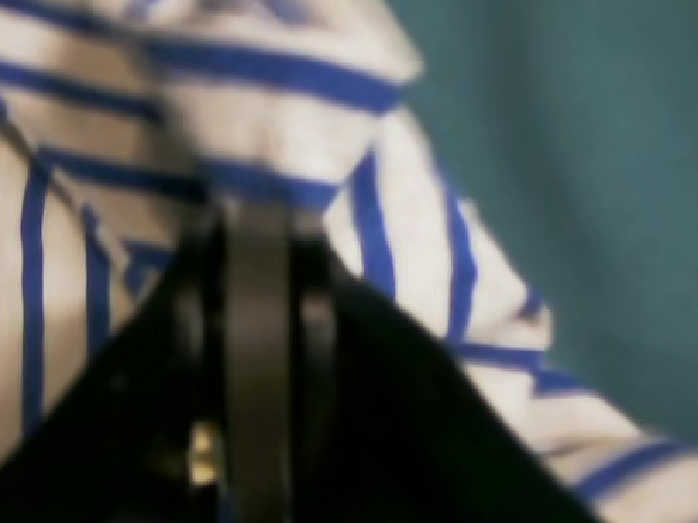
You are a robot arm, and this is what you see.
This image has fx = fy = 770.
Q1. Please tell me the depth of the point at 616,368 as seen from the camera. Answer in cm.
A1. 16.9 centimeters.

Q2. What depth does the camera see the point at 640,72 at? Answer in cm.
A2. 16.6 centimeters.

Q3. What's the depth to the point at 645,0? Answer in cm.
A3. 16.5 centimeters.

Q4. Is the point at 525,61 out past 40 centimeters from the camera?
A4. No.

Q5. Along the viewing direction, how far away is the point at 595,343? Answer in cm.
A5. 17.0 centimeters.

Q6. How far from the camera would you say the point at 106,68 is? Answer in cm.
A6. 17.5 centimeters.

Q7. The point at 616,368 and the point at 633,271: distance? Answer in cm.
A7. 2.1 centimeters.

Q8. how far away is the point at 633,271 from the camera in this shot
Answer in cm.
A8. 16.8 centimeters.

